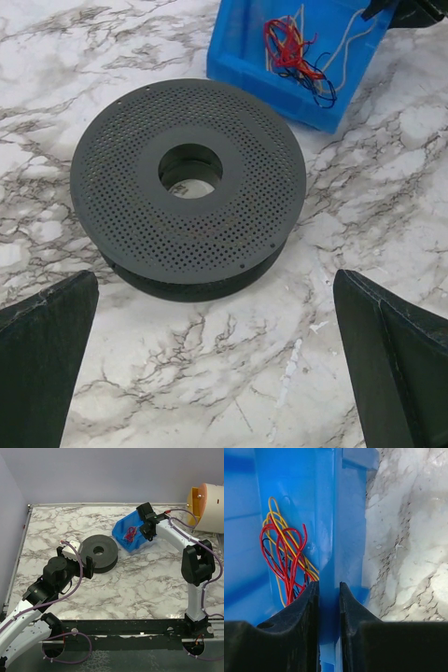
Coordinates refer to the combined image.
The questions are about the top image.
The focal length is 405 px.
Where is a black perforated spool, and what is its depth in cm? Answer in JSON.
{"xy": [117, 186], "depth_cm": 33.3}
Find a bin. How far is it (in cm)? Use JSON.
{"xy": [239, 56], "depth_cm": 43.3}
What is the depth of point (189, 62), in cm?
47.9
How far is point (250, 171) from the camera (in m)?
0.35
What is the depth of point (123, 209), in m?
0.32
